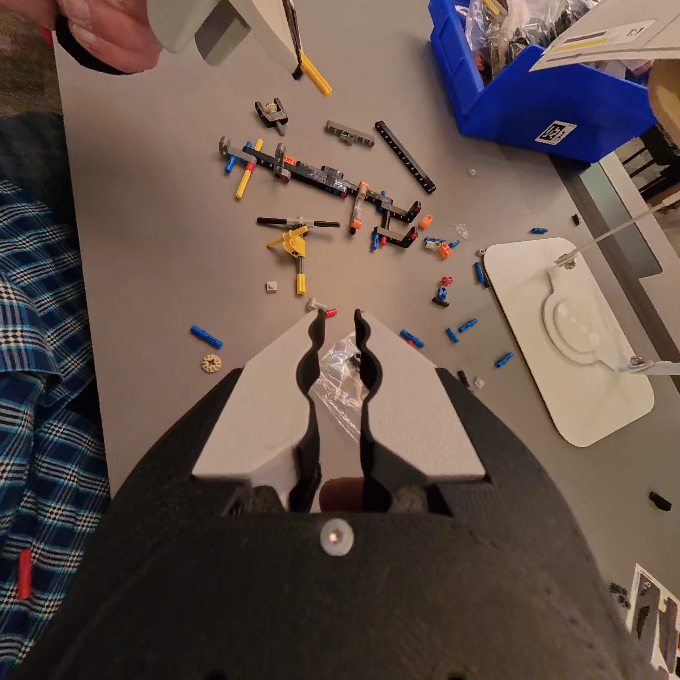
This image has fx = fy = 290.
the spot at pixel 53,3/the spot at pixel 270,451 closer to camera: spot at pixel 270,451
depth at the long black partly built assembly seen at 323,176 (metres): 0.276
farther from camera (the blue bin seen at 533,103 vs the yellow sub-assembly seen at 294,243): blue bin
